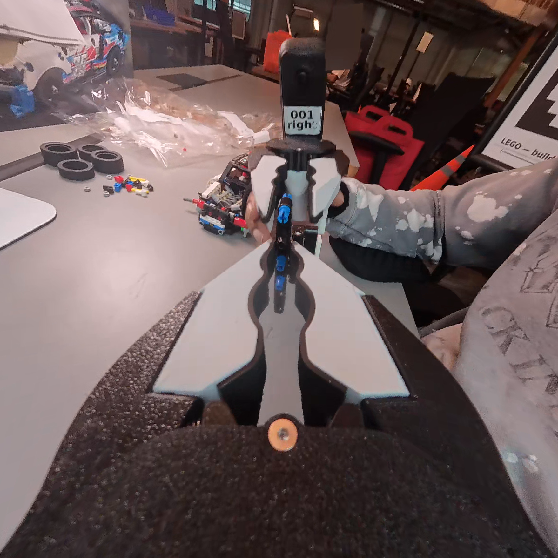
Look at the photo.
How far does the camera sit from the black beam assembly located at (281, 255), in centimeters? 13.8
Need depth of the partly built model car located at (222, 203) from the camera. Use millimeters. 382
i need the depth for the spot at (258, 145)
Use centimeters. 55.8
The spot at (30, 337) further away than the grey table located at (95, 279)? No
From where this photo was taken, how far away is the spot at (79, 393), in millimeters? 198
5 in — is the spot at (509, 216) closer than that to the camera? No
